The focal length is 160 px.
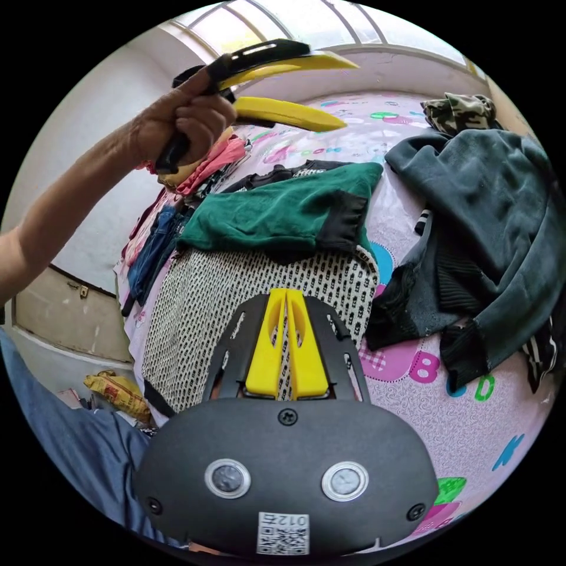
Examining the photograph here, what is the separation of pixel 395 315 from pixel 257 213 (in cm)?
39.3

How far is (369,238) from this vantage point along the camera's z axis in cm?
29.3

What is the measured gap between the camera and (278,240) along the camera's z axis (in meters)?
0.33

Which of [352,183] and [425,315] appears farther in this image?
[352,183]

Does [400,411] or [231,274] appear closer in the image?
[400,411]

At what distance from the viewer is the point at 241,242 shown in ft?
1.24

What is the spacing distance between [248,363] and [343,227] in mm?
287

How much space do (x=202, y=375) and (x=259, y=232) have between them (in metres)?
0.35

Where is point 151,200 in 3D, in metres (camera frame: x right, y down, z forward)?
(-1.846, -1.225, 1.639)

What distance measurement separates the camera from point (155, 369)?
37.8cm

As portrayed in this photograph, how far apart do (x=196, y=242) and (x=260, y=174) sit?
1.272 ft

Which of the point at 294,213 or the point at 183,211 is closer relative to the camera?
the point at 294,213

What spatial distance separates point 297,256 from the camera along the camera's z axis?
1.078 ft

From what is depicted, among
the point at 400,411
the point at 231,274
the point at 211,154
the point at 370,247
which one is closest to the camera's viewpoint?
the point at 400,411

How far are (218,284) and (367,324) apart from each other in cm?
33.9

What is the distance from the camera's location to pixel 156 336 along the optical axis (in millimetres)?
440

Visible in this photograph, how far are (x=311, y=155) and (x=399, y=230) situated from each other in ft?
1.52

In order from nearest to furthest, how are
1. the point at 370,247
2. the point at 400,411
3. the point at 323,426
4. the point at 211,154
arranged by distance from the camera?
1. the point at 323,426
2. the point at 400,411
3. the point at 370,247
4. the point at 211,154

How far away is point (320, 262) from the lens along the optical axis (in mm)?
305

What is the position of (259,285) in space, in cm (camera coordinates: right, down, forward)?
(-5.4, -0.8, 34.6)

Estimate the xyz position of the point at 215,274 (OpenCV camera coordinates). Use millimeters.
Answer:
(-184, -38, 416)

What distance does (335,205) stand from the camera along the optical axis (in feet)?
0.99

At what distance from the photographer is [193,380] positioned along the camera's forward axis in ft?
1.02
